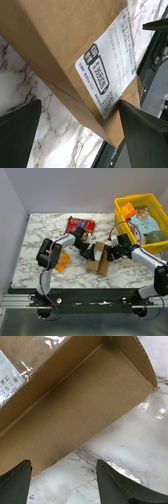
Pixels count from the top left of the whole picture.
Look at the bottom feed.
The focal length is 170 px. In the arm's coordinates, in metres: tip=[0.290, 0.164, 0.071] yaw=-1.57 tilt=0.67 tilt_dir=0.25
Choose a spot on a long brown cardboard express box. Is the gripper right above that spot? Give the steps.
Long brown cardboard express box: pixel (38, 356)
Going straight down, the gripper lands at: (72, 449)
Gap right in the image ~ -0.011 m
Gap up in the image ~ 0.082 m
Image right, in the arm's axes = (cos(yaw), sin(yaw)) = (cos(-1.57), sin(-1.57)) = (0.001, -1.000)
Image up, in the arm's axes = (-sin(yaw), cos(yaw)) = (1.000, 0.001)
Move = gap right * image right + gap up * image up = -0.011 * (0.001, -1.000) + 0.082 * (1.000, 0.001) = (0.082, 0.011) m
Goal = tip + move = (0.290, 0.164) + (0.082, 0.011) = (0.372, 0.175) m
Length of the move = sqrt(0.082**2 + 0.011**2) = 0.083 m
Lined up (within 0.02 m)? 0.083 >= 0.02, so no
